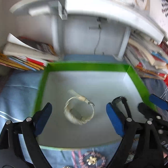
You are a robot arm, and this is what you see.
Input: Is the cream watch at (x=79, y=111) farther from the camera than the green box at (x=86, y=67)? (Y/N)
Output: N.
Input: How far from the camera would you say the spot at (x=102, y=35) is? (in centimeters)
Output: 36.4 centimeters, roughly.
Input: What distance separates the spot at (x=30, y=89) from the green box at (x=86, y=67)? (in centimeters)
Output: About 19.6 centimeters apart.
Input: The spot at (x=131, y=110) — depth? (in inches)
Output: Around 7.9 inches.
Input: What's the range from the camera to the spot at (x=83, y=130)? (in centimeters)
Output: Approximately 16.1 centimeters.
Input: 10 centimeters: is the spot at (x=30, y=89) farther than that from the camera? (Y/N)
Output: Y.
